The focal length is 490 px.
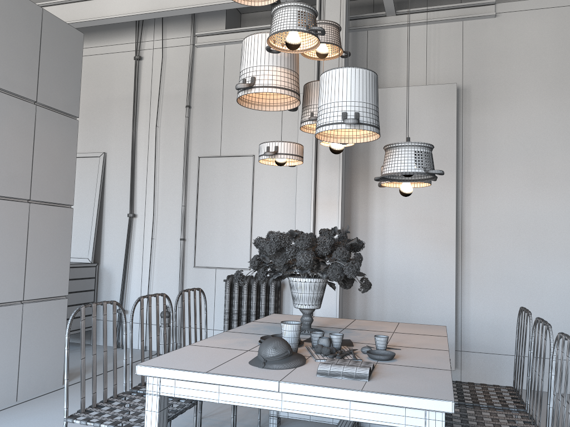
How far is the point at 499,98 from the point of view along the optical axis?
5.01 metres

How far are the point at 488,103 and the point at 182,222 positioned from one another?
3.62 m

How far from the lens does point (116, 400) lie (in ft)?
8.42

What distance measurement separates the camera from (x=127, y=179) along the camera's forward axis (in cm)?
624

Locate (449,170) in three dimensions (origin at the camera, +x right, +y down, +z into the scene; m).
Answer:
(1.64, -0.43, 4.93)

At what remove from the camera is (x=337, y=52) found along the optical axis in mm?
3419

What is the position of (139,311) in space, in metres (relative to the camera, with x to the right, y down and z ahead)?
(-1.78, 1.20, 6.05)

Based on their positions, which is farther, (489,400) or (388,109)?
(388,109)

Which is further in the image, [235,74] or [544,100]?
[235,74]

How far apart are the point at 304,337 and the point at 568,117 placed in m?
3.74

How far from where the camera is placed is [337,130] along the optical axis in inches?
98.6

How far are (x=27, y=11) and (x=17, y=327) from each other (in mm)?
2553

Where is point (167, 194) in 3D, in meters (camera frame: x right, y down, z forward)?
(-1.44, -0.24, 6.06)

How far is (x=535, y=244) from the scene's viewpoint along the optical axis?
4808 mm

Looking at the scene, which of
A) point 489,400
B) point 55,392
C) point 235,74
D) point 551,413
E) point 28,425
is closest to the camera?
point 551,413

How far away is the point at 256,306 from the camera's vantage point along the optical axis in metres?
5.37

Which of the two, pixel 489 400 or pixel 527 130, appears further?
pixel 527 130

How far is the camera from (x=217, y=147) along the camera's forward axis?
5.90 m

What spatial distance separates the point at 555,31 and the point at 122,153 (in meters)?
5.07

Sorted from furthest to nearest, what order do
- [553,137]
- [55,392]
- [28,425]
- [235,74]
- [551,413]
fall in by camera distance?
[235,74]
[553,137]
[55,392]
[28,425]
[551,413]

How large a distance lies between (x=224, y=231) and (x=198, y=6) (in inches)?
98.1

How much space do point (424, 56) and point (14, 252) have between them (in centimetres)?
435

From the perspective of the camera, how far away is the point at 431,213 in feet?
16.3
